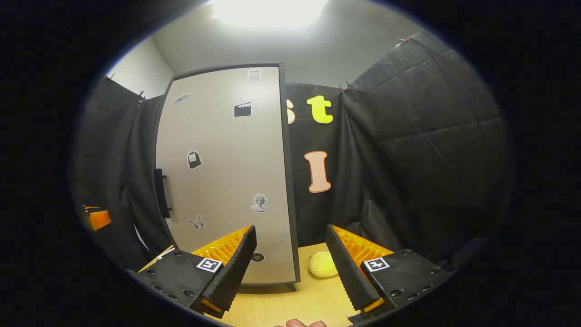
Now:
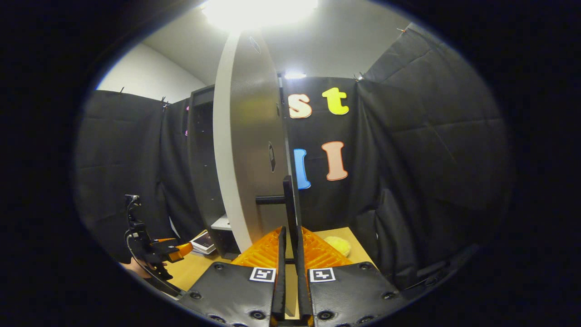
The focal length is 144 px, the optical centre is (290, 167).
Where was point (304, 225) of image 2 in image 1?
hidden
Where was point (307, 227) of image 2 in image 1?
hidden
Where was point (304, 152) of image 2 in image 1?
hidden
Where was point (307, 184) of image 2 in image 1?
hidden
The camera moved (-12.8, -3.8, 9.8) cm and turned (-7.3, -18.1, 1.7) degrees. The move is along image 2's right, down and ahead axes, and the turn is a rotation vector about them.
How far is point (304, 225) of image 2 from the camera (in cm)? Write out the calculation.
Same point in image 1: hidden, so can't triangulate
Estimated depth ≈ 104.4 cm
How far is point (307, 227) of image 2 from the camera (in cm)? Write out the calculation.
Same point in image 1: hidden, so can't triangulate
Estimated depth ≈ 104.8 cm
